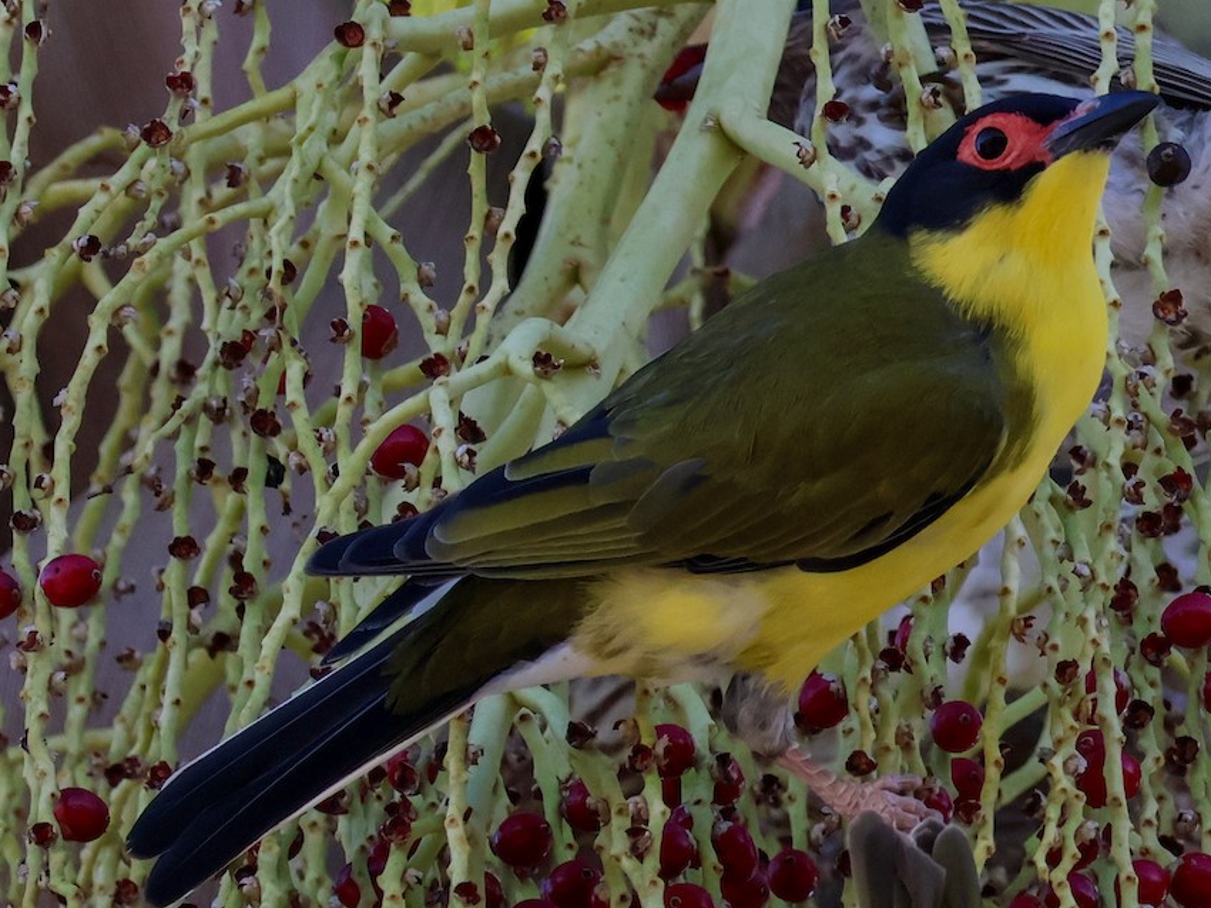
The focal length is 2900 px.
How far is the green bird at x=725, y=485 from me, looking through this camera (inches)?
24 in
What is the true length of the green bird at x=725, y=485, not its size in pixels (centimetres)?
26 cm
